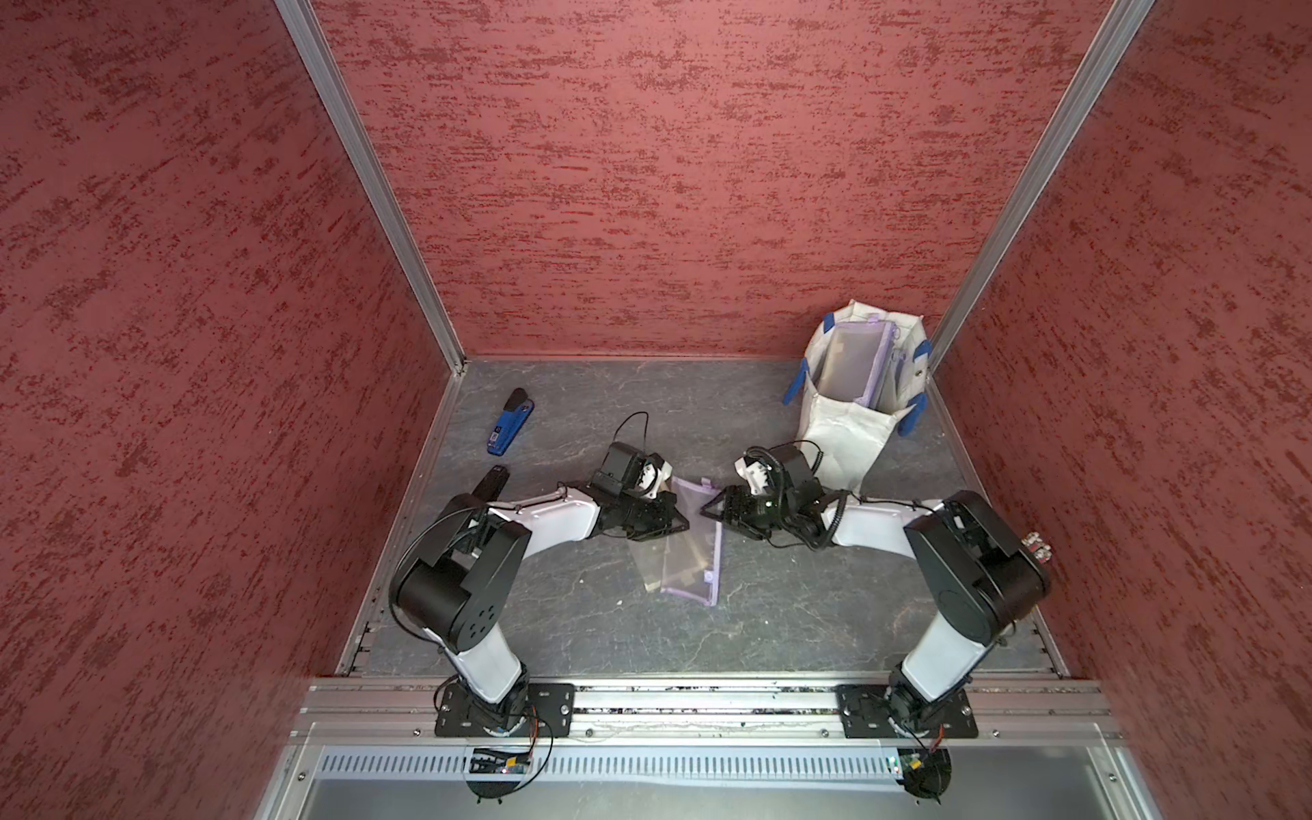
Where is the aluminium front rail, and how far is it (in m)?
(1010, 710), 0.769 m
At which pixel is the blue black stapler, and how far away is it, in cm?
(518, 406), 111.9 cm
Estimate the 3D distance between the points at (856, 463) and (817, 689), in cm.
39.1
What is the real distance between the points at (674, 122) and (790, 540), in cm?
76.9
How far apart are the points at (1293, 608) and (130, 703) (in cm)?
124.3
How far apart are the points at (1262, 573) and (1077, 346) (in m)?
0.387
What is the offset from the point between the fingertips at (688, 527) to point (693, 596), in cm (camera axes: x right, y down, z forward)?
0.8, 10.7, -4.4
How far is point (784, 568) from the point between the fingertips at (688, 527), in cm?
19.2
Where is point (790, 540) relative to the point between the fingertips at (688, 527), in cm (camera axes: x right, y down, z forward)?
19.4, 3.5, 4.2
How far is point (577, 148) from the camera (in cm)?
86.3
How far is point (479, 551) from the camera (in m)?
0.525
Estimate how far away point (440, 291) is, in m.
1.115
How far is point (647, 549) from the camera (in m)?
0.924
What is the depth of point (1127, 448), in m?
0.734
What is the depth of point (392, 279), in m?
0.999
